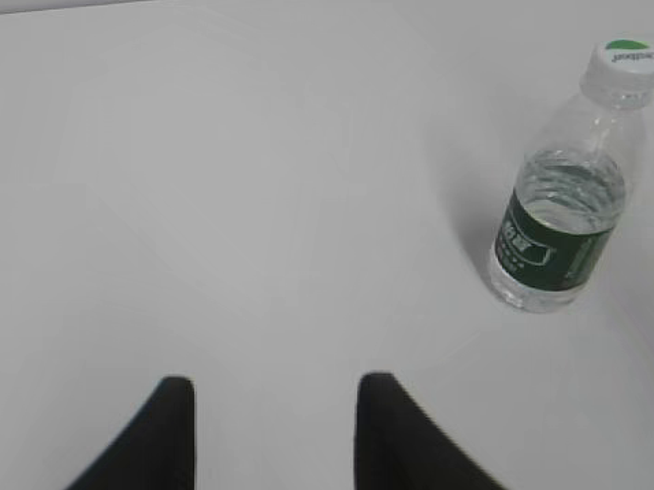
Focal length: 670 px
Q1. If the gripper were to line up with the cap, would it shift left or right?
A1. Right.

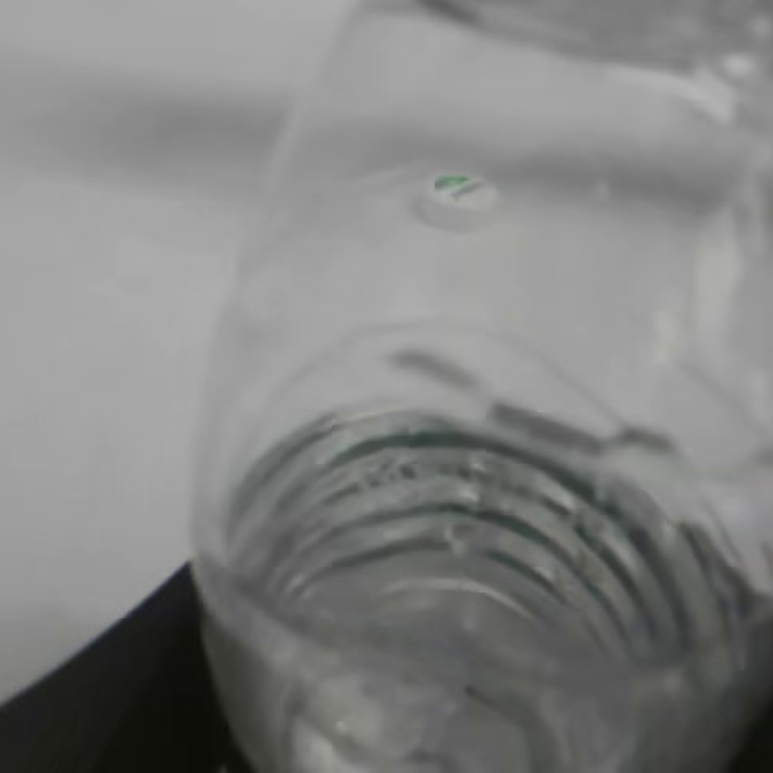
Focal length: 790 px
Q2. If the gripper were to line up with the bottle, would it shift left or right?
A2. Right.

